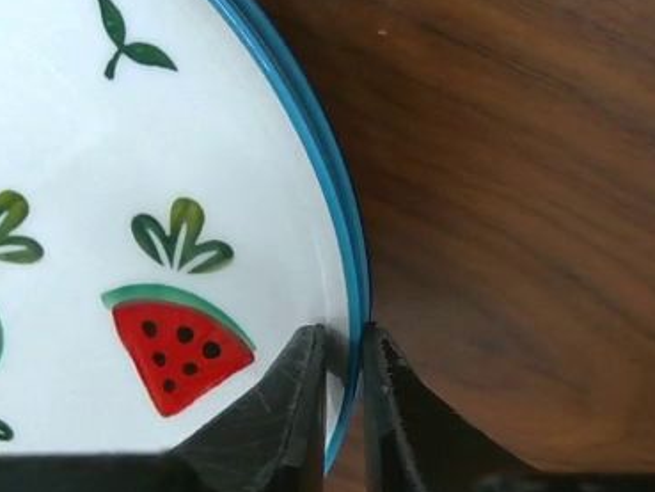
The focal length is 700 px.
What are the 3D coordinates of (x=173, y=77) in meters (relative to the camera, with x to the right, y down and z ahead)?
(-0.032, -0.035, 0.147)

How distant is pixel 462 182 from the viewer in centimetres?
16.8

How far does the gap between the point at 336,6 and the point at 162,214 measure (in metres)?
0.060

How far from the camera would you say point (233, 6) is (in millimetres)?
135

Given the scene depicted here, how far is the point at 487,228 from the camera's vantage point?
173 mm

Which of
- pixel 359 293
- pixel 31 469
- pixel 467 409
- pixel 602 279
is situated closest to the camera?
pixel 31 469

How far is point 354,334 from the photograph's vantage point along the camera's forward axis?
0.156 m

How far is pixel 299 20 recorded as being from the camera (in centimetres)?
15.6

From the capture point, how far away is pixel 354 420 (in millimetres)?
202

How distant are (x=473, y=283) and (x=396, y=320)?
0.023 metres

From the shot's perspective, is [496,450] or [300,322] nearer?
[496,450]

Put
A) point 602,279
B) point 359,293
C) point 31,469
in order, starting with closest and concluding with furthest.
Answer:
point 31,469 < point 359,293 < point 602,279

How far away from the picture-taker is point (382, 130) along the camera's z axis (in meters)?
0.165

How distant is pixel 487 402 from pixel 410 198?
0.066 metres

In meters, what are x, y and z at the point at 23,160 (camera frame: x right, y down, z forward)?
(-0.069, -0.019, 0.160)

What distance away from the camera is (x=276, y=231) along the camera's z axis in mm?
156

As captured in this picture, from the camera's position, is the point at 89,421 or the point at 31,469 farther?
the point at 89,421

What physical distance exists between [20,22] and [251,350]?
0.088m

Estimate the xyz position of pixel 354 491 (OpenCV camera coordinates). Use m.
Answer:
(0.008, 0.076, 0.215)

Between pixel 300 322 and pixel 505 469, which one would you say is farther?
pixel 300 322

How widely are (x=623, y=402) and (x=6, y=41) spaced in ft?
0.587

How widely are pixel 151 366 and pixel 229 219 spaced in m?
0.046

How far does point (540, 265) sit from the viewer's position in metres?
0.175
